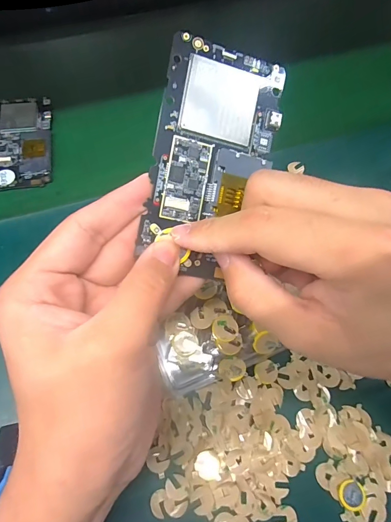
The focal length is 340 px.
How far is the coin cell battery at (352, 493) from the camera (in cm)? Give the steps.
Opposite edges: (352, 479), (352, 512)
Real size ≈ 2.5 cm
Apparent size = 512 - 479 = 33 px
Depth = focal length · real size / apparent size = 340 · 2.5 / 33 = 25.8 cm
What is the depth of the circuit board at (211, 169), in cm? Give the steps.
Opposite edges: (232, 50), (191, 276)
Real size ≈ 12.8 cm
Apparent size = √((232 - 191)² + (276 - 50)²) = 230 px
Depth = focal length · real size / apparent size = 340 · 12.8 / 230 = 18.9 cm
